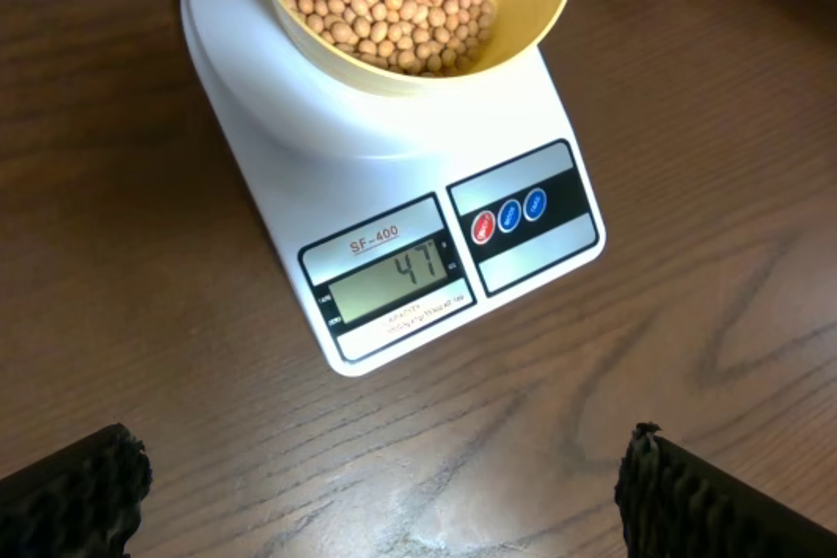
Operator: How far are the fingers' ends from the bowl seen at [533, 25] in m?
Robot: 0.158
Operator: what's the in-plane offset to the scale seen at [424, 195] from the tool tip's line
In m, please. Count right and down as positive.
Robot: [0.016, -0.007]
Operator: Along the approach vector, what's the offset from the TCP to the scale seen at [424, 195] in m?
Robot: 0.151
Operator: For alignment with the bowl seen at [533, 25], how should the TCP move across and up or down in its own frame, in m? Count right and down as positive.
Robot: [0.051, -0.075]
